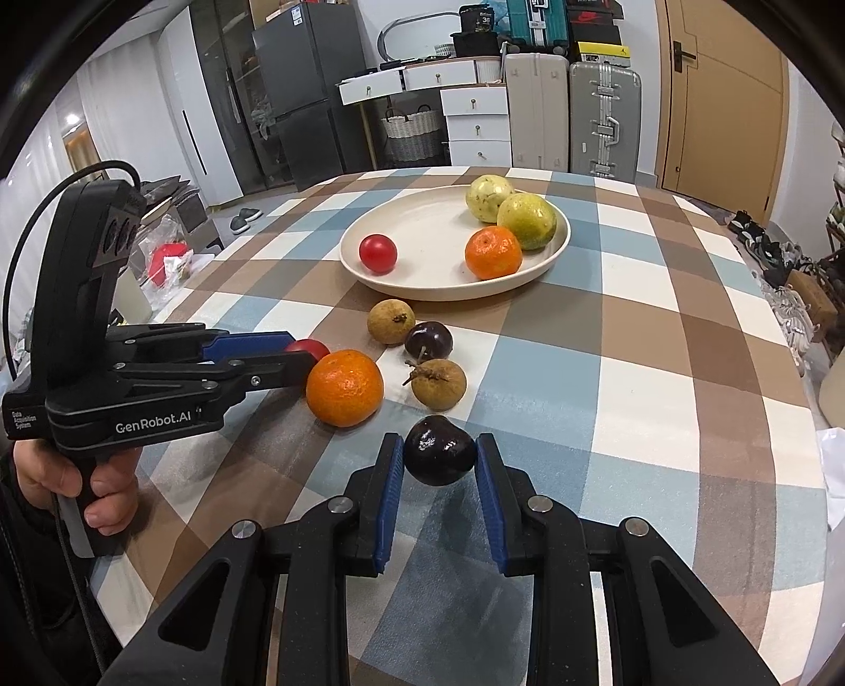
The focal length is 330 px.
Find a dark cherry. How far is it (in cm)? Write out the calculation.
Pixel: (440, 450)
Endpoints: (410, 431), (465, 474)
Size in pixels = √((465 − 410)² + (474 − 431)²) = 70 px
Actual size ≈ 2.8 cm
Depth = focal length × actual size ÷ size in pixels = 330 × 2.8 ÷ 70 = 13.2 cm
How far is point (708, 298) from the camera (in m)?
0.219
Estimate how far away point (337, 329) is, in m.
0.249
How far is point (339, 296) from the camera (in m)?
0.279
